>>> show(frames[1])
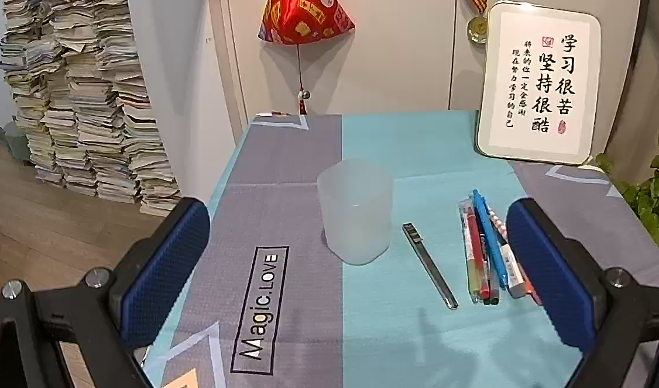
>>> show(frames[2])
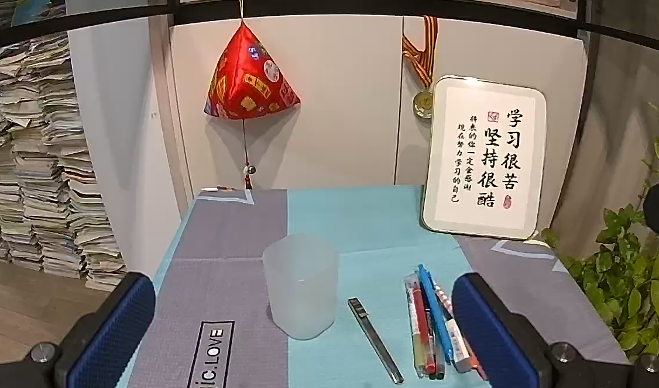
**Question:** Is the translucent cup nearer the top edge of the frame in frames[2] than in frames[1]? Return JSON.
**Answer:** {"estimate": "no"}

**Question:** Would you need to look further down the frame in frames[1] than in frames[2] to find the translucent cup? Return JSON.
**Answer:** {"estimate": "no"}

